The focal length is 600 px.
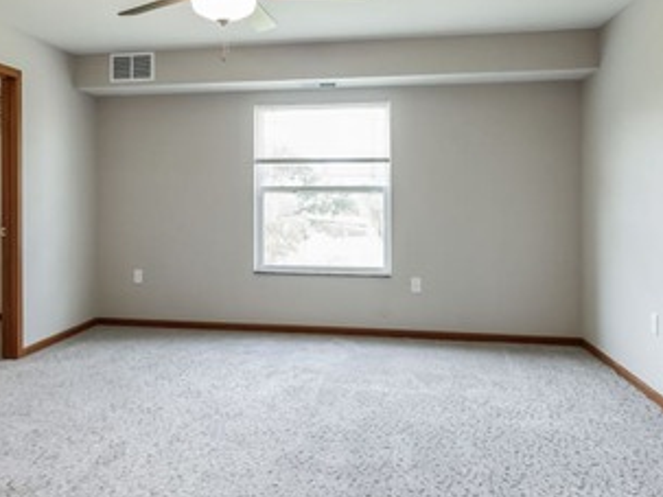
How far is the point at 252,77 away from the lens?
15.1 ft

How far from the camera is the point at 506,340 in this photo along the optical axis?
499 centimetres

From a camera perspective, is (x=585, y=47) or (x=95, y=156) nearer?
(x=585, y=47)

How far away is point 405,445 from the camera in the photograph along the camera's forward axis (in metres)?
2.93

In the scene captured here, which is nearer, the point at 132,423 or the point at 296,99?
the point at 132,423

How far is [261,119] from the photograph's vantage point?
201 inches

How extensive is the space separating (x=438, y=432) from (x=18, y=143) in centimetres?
329

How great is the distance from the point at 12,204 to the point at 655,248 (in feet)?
13.3

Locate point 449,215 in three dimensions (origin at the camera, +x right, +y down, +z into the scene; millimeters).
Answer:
(916, -283, 4944)

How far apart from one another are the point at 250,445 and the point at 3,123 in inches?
112

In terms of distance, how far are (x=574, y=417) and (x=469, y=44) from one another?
8.51 feet

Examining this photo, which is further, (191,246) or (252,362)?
(191,246)

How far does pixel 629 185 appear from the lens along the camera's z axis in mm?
3916

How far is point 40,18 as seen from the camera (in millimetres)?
3671

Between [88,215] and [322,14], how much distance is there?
2.75 metres

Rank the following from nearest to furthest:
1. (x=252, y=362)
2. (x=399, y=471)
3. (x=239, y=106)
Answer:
(x=399, y=471), (x=252, y=362), (x=239, y=106)

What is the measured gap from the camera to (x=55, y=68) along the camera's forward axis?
443cm

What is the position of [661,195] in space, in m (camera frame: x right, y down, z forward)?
(1.77, -0.30, 3.47)

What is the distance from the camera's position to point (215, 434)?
2.98 meters

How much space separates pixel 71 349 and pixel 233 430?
2.04 m

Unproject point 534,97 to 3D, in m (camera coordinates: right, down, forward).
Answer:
(1.56, -1.20, 4.81)

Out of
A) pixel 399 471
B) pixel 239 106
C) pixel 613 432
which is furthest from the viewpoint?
pixel 239 106

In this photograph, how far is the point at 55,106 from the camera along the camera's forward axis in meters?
4.48
